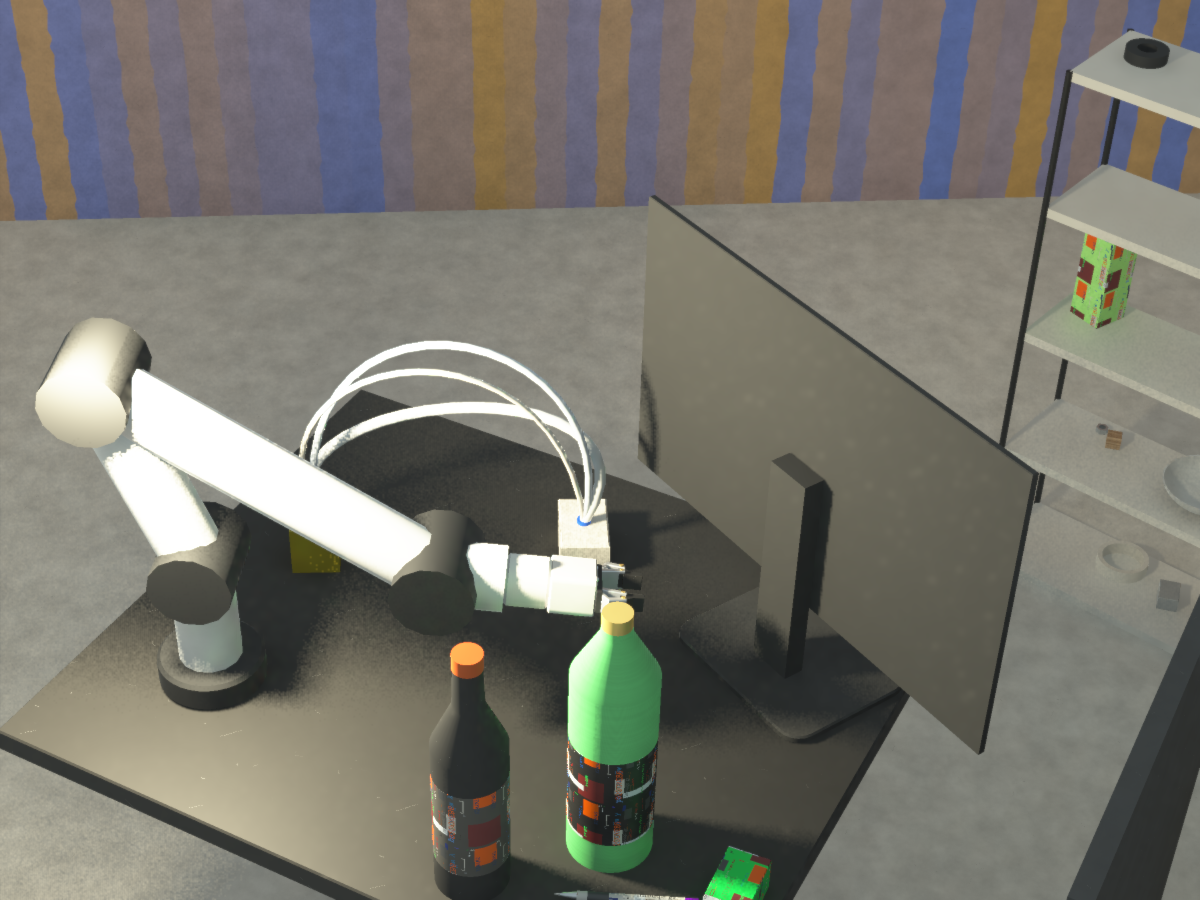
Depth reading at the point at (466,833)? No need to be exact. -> 1.9 m.
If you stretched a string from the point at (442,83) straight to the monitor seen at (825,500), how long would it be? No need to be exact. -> 2.6 m.
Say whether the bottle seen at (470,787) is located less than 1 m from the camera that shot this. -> No.
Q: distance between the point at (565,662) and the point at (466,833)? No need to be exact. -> 0.4 m.
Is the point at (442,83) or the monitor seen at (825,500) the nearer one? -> The monitor seen at (825,500).
